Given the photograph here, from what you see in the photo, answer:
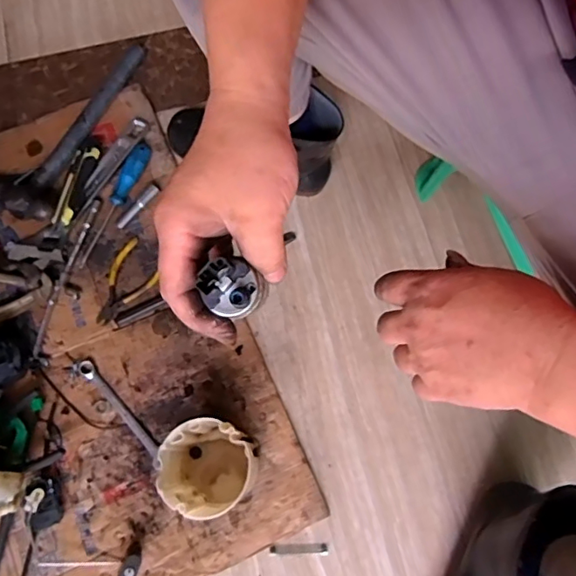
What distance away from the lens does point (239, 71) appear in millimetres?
279

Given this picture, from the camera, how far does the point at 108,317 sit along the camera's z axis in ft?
2.356

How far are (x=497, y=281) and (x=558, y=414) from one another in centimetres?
7.8

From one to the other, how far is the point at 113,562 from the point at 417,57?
0.638m

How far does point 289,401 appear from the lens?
69.6 centimetres

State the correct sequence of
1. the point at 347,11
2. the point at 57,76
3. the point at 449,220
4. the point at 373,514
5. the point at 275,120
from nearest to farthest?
the point at 275,120 < the point at 347,11 < the point at 373,514 < the point at 449,220 < the point at 57,76

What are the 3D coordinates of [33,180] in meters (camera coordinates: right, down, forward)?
(-0.356, -0.151, 0.740)

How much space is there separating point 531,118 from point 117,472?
1.974 ft

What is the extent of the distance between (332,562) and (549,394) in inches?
18.68

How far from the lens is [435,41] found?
1.195 feet

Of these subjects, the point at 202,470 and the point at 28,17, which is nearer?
the point at 202,470

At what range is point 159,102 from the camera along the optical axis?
83.9cm

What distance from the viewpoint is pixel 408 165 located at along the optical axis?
30.93 inches

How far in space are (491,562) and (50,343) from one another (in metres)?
0.599

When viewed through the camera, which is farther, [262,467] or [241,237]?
[262,467]

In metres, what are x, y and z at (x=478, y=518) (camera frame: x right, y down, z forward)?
(0.225, 0.273, 0.625)

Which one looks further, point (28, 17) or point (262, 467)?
point (28, 17)

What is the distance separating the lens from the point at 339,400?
68.8 centimetres

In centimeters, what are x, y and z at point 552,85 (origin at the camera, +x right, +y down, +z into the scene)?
(17.5, -13.4, 34.9)

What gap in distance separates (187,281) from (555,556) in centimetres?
42.5

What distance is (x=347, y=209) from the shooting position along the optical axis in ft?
2.569

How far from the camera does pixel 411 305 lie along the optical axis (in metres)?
0.333

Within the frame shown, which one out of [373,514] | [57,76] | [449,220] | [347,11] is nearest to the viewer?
[347,11]
